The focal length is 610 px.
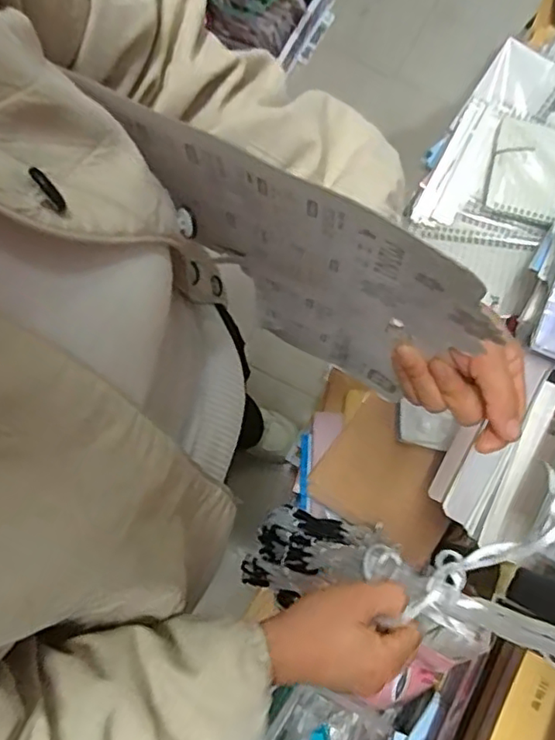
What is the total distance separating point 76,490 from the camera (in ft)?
0.796

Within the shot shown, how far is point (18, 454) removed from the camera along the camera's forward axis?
0.221 meters

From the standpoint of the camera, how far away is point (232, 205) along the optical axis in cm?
32.2

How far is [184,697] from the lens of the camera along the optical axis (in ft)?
1.209

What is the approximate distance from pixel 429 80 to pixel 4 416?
1.652 metres

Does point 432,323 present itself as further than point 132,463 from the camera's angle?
Yes

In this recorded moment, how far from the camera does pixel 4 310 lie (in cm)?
22.0

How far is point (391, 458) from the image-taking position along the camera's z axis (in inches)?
31.84

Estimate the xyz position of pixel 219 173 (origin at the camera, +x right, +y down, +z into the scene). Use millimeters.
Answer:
(-27, -94, 295)

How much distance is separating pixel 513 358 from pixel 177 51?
26.4 cm

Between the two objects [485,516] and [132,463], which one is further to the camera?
[485,516]

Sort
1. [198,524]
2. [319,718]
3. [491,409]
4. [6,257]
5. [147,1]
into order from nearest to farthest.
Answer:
1. [6,257]
2. [147,1]
3. [491,409]
4. [198,524]
5. [319,718]

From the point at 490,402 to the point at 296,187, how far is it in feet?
0.591

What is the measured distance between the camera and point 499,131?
81.4cm

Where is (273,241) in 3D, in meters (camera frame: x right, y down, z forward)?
(-0.002, -0.071, 0.338)

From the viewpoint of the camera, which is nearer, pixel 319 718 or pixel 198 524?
pixel 198 524

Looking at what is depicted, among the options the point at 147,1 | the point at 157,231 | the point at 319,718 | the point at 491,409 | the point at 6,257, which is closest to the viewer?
the point at 6,257

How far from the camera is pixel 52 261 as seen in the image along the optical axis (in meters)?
0.231

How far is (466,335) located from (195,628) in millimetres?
252

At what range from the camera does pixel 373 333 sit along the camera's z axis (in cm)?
39.5

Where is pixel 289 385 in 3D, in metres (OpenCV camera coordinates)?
(0.028, 0.032, 1.306)

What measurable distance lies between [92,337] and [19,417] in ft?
0.146

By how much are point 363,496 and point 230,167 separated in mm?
595
